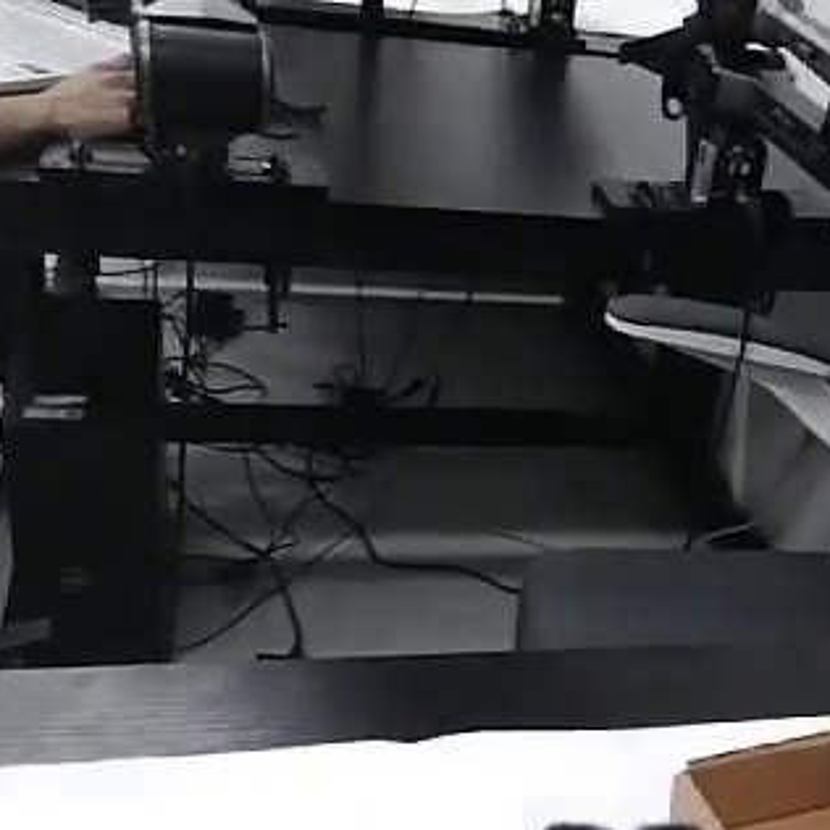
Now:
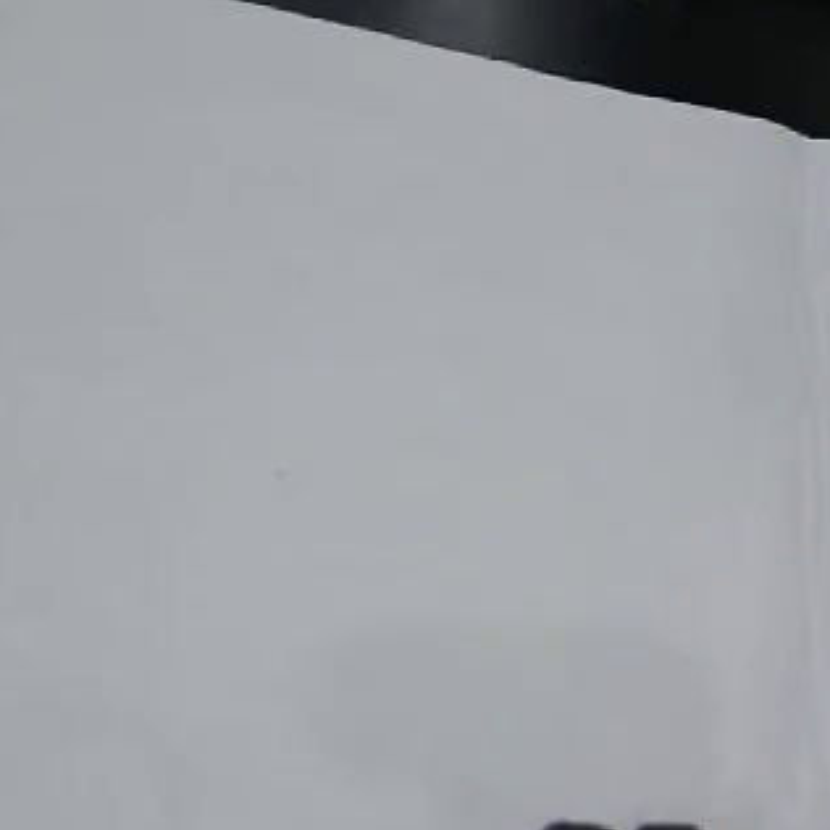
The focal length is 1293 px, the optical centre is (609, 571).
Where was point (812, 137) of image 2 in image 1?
[412, 737]
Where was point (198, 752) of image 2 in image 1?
out of view
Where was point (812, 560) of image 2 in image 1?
out of view
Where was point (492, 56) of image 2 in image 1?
[130, 746]
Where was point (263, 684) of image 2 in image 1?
out of view
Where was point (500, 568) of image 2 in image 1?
out of view
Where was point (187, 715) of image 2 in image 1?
out of view
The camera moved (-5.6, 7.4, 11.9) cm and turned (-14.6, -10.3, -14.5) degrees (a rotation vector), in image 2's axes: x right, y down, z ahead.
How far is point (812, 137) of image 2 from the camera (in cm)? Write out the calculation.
In image 1: (412, 737)
Lens distortion: small
Without the rotation = (412, 737) rotated by (14.6, 10.3, 14.5) degrees = (651, 383)
Shift in y = 383 - 137 = 246 px
Pixels from centre = 383 - 571 = -188 px
Depth = (focal length * move down - pixels from centre * move ahead) / shift = (1293 * 7.4 - (-188) * 11.9) / 246 = (9568.2 - (-2237.2)) / 246 = 11805.4 / 246 = 48.0 cm
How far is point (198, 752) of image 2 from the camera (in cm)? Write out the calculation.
In image 1: out of view, so can't triangulate
Depth by eye ~ 26.5 cm
